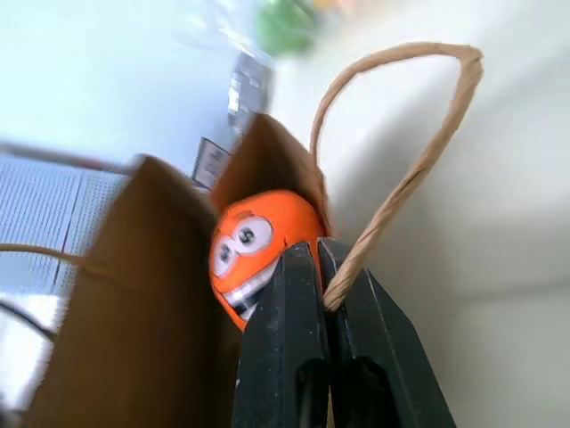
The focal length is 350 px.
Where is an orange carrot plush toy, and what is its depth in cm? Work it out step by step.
Position in the image: (260, 226)
Endpoints: (214, 288), (308, 203)
Span in pixels = sqrt((308 - 214)^2 + (288 - 203)^2) = 127 px
Physical span ≈ 5.3 cm
Depth = focal length * physical span / span in pixels = 350 * 5.3 / 127 = 14.6 cm
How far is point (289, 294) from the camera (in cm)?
6.7
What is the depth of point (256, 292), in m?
0.131
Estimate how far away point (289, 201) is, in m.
0.146
